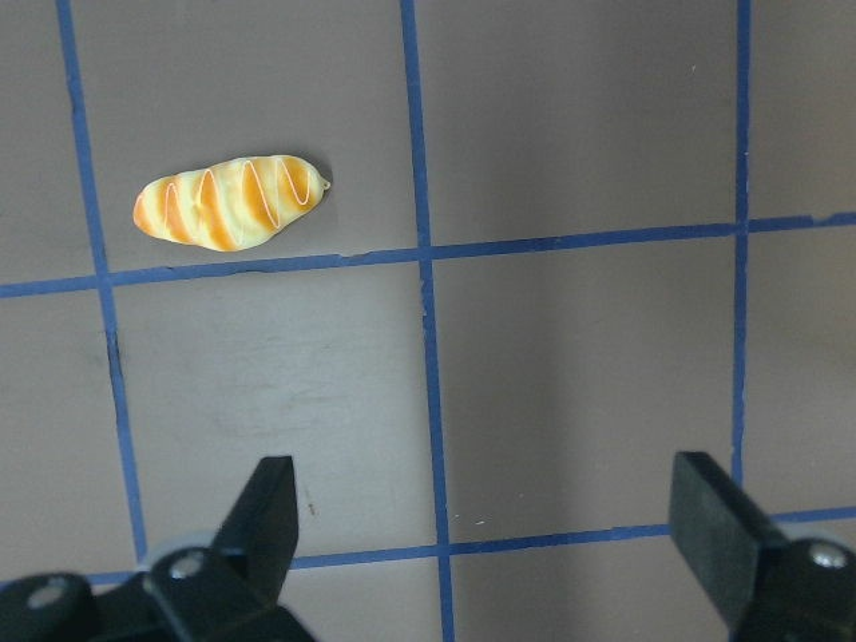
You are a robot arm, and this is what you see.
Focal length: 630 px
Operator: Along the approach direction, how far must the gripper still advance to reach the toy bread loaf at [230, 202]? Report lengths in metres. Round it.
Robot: 0.28 metres
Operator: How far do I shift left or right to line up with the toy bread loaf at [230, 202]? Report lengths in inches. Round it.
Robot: 6 inches left
